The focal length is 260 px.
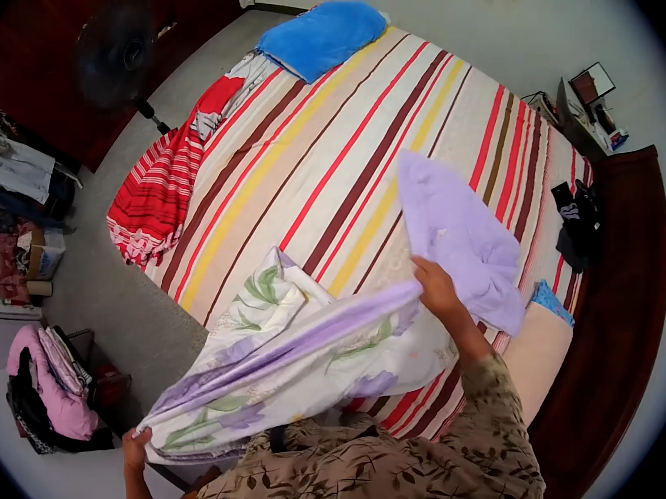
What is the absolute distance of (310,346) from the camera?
1.615 feet

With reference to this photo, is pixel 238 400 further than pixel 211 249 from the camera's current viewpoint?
No

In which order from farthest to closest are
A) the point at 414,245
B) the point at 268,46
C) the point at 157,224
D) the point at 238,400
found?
1. the point at 268,46
2. the point at 157,224
3. the point at 414,245
4. the point at 238,400

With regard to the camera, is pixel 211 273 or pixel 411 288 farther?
pixel 211 273

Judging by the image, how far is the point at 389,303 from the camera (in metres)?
0.504

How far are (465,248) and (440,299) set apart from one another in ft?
1.307

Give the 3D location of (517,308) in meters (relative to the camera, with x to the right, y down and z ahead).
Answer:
(0.640, 0.213, 0.704)

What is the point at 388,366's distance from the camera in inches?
28.08

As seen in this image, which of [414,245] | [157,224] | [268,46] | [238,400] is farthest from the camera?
[268,46]

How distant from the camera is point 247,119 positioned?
87.5 centimetres

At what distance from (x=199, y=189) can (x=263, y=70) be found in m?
0.621

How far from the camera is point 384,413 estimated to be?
2.562 feet

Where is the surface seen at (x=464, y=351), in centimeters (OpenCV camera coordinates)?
(25.0, 19.6, 41.4)

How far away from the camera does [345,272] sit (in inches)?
32.36

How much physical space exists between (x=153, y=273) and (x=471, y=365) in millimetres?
1045

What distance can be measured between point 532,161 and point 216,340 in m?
1.524

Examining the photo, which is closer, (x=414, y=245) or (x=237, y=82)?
(x=414, y=245)

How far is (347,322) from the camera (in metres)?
0.509

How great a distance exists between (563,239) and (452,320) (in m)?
0.958

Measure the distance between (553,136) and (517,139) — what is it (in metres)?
0.378

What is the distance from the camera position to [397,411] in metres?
0.782

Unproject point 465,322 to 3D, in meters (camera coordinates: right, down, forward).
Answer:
(0.258, 0.144, 0.439)

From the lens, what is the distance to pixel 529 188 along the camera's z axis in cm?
88.2
